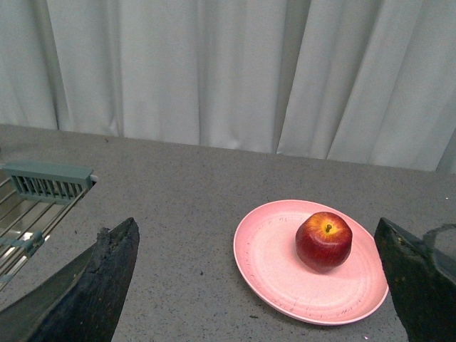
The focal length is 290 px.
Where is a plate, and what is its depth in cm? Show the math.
Location: (343, 296)
Endpoints: (238, 226), (384, 299)
Size in the image = sqrt((384 - 238)**2 + (299 - 226)**2) = 163 px
Physical size ~ 22.3 cm
Depth = focal length * physical size / size in the image = 290 * 22.3 / 163 = 39.7 cm
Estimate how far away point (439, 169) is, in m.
0.706
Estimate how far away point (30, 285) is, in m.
0.386
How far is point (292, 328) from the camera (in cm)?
35.1
